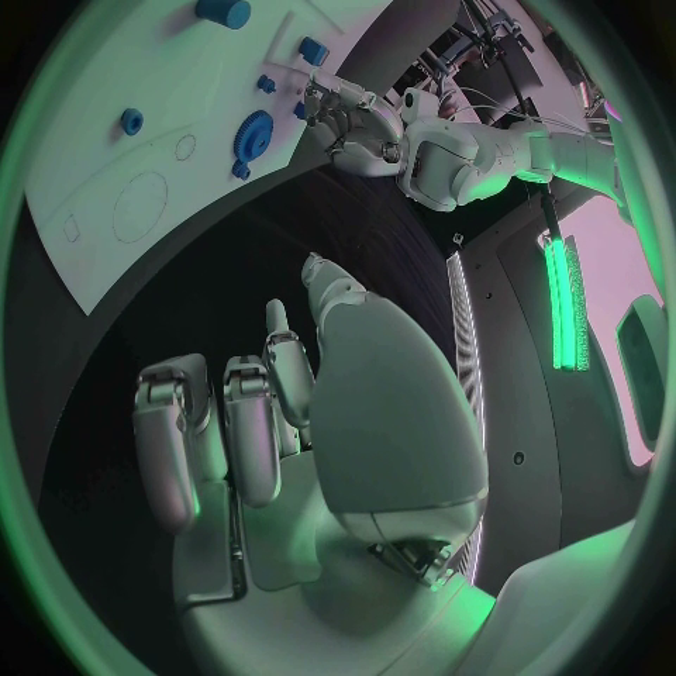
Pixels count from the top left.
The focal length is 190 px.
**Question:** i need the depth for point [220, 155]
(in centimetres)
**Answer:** about 16.4 centimetres

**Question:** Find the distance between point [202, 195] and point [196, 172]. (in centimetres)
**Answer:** about 3.8 centimetres

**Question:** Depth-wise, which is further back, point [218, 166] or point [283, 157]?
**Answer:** point [283, 157]

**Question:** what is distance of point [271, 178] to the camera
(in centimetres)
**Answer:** about 36.2 centimetres

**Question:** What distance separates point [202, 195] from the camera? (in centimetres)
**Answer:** about 18.3 centimetres

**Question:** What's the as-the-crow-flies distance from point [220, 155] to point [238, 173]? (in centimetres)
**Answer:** about 4.1 centimetres

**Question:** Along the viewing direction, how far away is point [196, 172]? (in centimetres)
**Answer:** about 14.9 centimetres

